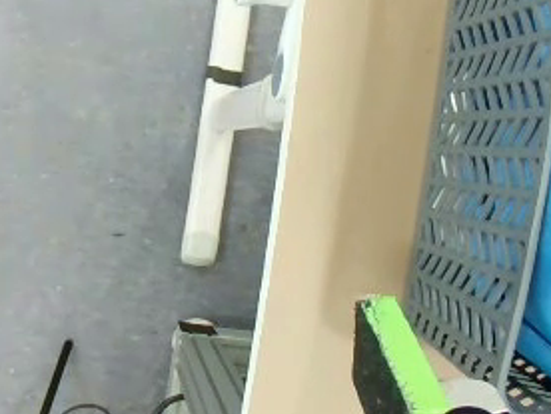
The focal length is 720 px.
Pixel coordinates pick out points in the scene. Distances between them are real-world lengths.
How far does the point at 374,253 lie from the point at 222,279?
0.901 m

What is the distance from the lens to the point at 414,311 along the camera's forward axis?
394 millimetres

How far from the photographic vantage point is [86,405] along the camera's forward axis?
126.1cm

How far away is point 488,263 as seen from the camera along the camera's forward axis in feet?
1.048

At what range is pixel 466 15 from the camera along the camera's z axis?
37.5 centimetres

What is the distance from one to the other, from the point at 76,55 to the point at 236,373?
60.0 centimetres

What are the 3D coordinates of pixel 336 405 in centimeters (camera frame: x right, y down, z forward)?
(3.7, 11.6, 41.4)

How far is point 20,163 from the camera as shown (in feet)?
3.905

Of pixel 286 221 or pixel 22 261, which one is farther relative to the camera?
pixel 22 261

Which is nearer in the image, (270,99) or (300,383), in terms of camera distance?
(300,383)

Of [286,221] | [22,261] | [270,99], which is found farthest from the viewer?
[22,261]

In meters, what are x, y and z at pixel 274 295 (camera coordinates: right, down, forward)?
(0.000, 0.048, 0.397)

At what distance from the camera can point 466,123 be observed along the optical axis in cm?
36.3

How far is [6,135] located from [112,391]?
0.498 metres

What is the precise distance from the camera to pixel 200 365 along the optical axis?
1024 mm

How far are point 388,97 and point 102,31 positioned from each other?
909 millimetres

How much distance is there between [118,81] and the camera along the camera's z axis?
47.77 inches

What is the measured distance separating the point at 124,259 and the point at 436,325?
0.949 meters

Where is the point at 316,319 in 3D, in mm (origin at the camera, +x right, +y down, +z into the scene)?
(24, 63, 404)

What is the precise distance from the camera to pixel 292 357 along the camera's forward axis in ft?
1.326

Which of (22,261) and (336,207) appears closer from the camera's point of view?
(336,207)

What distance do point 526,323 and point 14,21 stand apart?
1084mm

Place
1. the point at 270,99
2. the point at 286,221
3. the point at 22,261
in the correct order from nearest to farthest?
the point at 286,221 → the point at 270,99 → the point at 22,261
